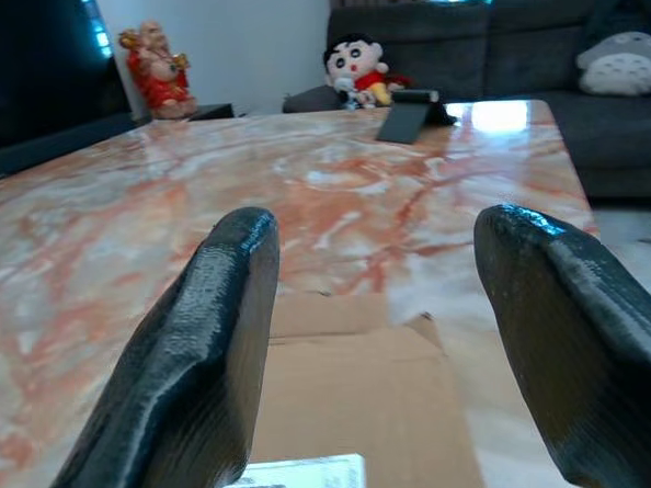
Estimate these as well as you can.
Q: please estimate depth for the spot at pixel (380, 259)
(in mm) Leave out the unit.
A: 356
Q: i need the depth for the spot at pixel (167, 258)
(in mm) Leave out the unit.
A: 408
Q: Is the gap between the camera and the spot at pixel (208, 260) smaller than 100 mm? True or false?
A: True.
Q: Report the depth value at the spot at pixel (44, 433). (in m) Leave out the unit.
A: 0.245
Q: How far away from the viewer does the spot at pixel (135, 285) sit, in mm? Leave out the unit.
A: 372
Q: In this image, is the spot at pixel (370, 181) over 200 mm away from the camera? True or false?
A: True.
